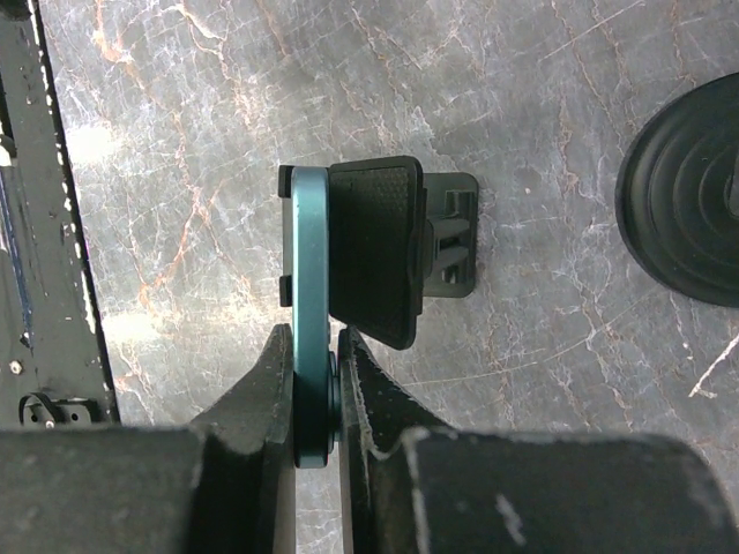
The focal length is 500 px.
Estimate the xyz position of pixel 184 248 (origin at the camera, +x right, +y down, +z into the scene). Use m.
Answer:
(-0.126, -0.019, 0.328)

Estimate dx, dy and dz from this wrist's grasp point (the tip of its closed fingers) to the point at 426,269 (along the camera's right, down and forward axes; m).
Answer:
(0.035, -0.020, 0.032)

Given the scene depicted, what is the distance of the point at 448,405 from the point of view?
1.003ft

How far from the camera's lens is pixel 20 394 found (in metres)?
0.37

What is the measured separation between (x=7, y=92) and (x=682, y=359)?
47.0 centimetres

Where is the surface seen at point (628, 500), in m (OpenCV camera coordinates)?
(0.016, 0.014, 0.033)

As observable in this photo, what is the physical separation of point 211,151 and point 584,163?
220 mm

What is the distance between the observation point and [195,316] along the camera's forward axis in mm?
334

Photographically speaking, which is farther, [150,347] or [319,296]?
[150,347]

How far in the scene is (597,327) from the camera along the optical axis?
0.28m

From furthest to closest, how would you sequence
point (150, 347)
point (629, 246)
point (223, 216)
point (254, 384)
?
point (150, 347)
point (223, 216)
point (629, 246)
point (254, 384)

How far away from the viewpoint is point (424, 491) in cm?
3.2

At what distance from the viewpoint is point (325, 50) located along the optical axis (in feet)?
0.96

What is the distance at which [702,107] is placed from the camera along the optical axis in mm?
247

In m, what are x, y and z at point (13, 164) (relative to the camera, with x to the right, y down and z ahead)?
(-0.266, -0.084, 0.349)

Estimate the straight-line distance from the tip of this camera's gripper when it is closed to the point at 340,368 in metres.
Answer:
0.04

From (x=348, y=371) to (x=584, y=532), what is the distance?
7.6 cm

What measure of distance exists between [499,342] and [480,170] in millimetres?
99

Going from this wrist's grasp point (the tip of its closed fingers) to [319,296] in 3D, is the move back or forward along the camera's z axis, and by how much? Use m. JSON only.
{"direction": "back", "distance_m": 0.041}

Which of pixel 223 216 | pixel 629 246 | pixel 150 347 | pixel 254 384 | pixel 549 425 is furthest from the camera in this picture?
pixel 150 347

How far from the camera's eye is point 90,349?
1.168ft

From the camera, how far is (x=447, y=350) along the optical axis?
30.2cm

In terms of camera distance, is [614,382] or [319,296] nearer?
[319,296]

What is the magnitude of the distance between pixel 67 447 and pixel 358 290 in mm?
162

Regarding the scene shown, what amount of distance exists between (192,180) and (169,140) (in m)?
0.03

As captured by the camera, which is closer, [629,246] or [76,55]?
[629,246]

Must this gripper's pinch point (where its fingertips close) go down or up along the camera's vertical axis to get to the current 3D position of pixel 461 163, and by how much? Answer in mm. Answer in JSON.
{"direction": "up", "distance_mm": 81}
